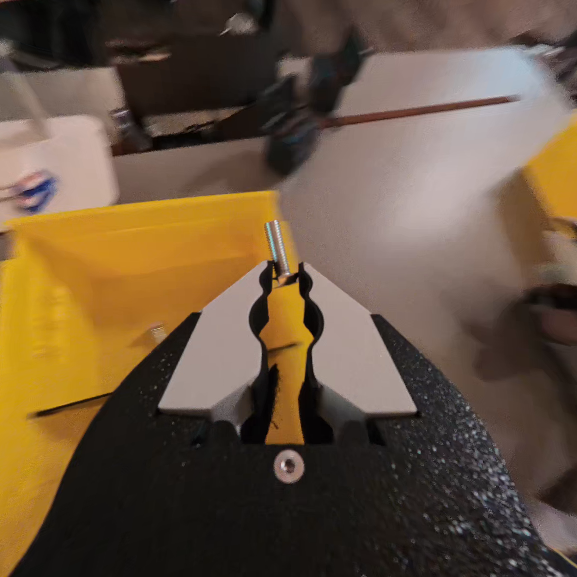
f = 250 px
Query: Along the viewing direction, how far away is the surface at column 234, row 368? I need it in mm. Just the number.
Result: 73
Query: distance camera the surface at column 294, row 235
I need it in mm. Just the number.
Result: 355
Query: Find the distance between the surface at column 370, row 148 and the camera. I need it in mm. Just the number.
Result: 441
